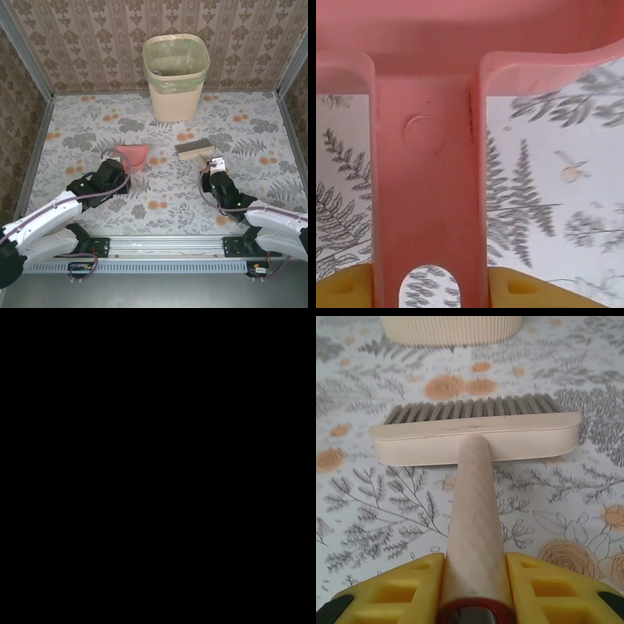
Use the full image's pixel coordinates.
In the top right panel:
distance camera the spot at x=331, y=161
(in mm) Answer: It's 179 millimetres away.
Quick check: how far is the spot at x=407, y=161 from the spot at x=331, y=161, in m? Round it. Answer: Approximately 0.10 metres.
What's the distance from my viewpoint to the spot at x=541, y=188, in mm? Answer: I'd say 215 millimetres.
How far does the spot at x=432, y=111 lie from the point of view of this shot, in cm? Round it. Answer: Approximately 9 centimetres.
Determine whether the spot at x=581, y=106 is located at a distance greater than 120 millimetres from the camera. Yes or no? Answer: Yes.
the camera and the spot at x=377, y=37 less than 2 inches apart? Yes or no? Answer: No.
